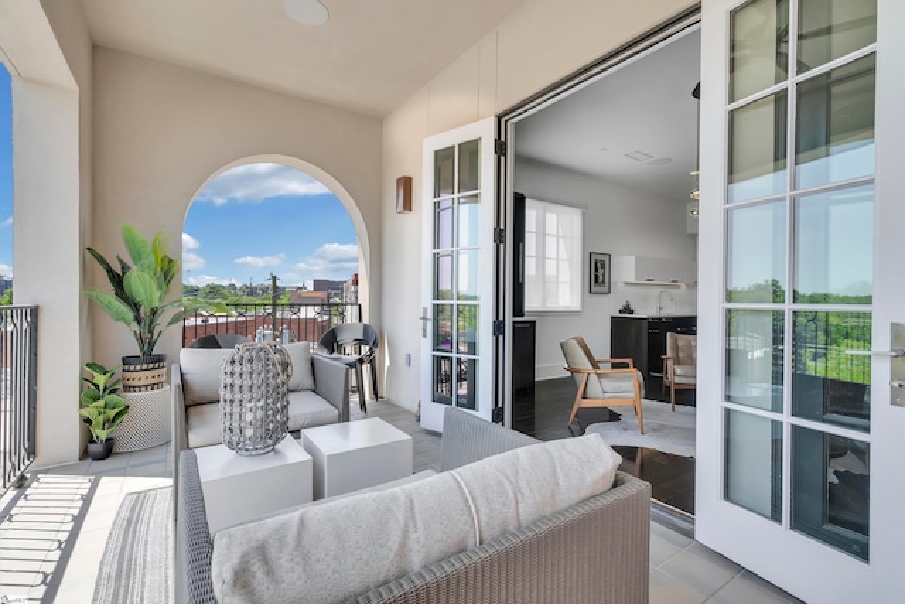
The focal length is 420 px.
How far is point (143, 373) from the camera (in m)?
3.201
